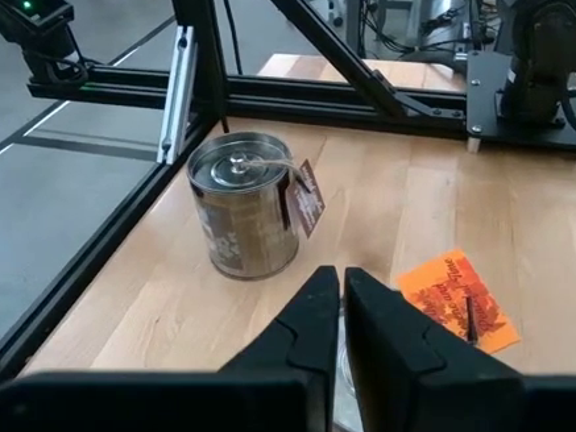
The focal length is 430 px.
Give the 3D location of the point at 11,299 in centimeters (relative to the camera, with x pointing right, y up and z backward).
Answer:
(-89.5, -27.1, -141.2)

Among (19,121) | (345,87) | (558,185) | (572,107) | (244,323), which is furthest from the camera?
(19,121)

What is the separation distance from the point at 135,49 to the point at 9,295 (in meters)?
2.01

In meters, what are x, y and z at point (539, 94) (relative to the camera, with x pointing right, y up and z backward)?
(0.248, 0.120, -0.409)

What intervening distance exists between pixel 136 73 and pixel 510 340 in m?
0.57

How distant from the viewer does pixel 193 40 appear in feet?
1.55

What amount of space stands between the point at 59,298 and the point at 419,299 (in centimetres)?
28.0

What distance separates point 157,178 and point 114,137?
181.7cm

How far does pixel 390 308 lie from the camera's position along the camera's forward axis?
7.9 cm

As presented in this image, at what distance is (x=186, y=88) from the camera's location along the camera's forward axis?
474mm

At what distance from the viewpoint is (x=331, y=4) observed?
3080 millimetres

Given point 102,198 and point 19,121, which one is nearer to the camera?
point 102,198

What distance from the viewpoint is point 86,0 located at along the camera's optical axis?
12.165ft

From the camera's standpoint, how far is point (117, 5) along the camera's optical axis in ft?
11.69

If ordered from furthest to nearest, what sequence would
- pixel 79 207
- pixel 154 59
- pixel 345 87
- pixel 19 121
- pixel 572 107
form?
pixel 154 59, pixel 19 121, pixel 79 207, pixel 345 87, pixel 572 107

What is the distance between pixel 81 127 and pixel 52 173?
37.7 centimetres

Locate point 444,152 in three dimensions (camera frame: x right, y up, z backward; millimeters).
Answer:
(166, 68, -445)

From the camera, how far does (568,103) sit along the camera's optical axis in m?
0.41

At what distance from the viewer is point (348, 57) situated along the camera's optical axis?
436 mm

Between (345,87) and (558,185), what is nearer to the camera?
(558,185)

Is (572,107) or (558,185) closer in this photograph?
(558,185)

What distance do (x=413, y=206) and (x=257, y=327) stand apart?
0.18 metres

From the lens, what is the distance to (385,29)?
8.120ft
